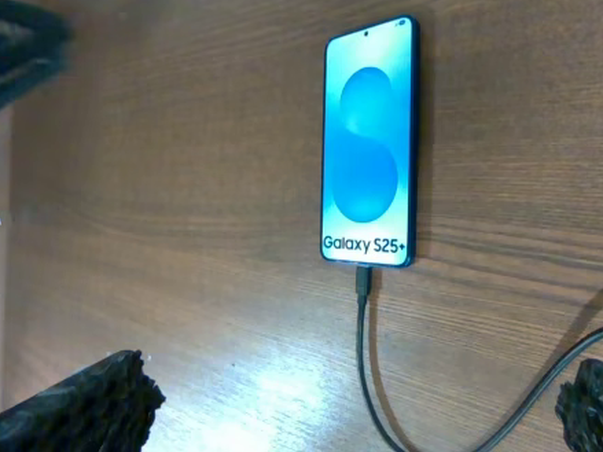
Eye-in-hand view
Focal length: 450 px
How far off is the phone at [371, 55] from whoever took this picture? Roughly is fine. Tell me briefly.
Estimated at 295 millimeters.
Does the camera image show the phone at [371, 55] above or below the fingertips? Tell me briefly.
In the camera image, the phone at [371, 55] is above the fingertips.
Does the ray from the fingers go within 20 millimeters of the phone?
Nope.
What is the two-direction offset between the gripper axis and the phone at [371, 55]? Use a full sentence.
It's 4 millimeters right and 44 millimeters up in the gripper's frame.
